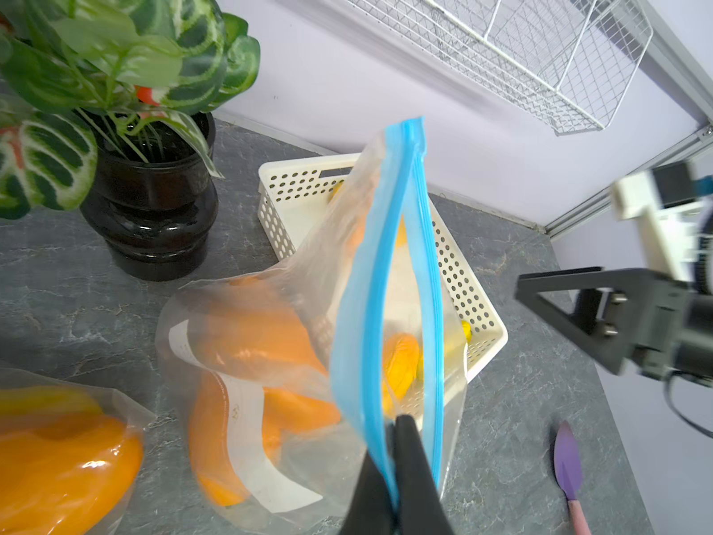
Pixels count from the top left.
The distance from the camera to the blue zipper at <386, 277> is 6.5 cm.
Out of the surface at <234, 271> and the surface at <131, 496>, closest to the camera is the surface at <131, 496>.
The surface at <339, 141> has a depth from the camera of 56.7 cm.
